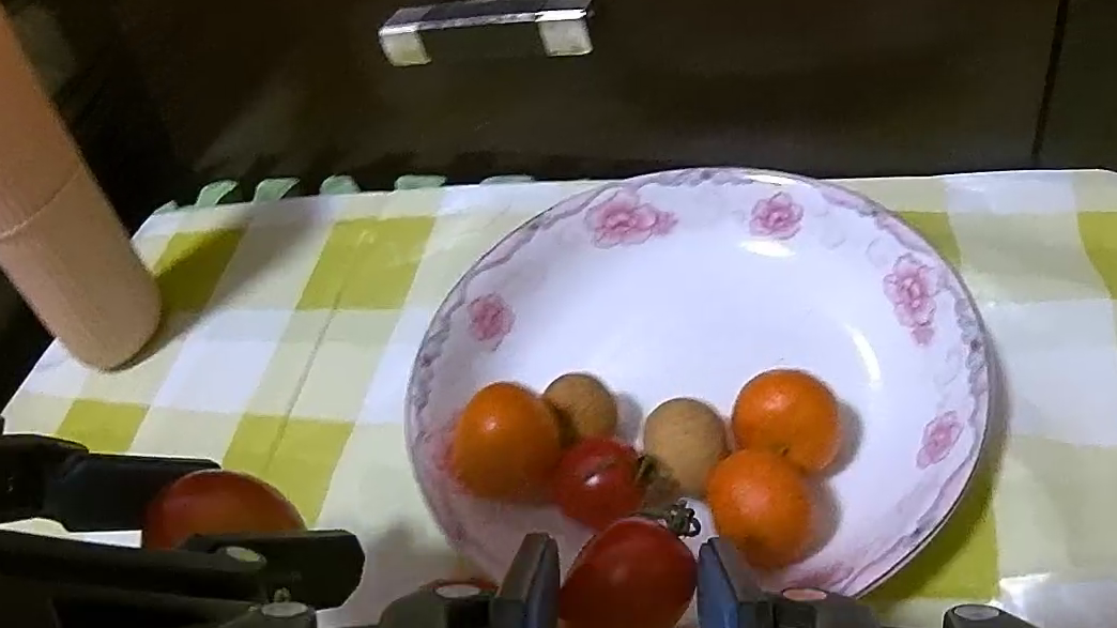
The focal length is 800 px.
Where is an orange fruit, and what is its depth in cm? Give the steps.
Location: (785, 412)
Endpoints: (738, 397), (840, 434)
Apparent span = sqrt((840 - 738)**2 + (434 - 397)**2) = 109 px
True span ~ 3.2 cm
Distance = focal length * true span / apparent span = 800 * 3.2 / 109 = 23.5 cm
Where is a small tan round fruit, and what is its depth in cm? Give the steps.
Location: (684, 437)
Endpoints: (665, 475), (704, 404)
Apparent span = sqrt((704 - 665)**2 + (475 - 404)**2) = 81 px
True span ~ 2.4 cm
Distance = focal length * true span / apparent span = 800 * 2.4 / 81 = 23.7 cm
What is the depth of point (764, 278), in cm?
29.1
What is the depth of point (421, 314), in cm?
32.2
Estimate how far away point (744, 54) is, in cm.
29.9
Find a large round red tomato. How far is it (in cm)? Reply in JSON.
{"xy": [202, 504], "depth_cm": 16.6}
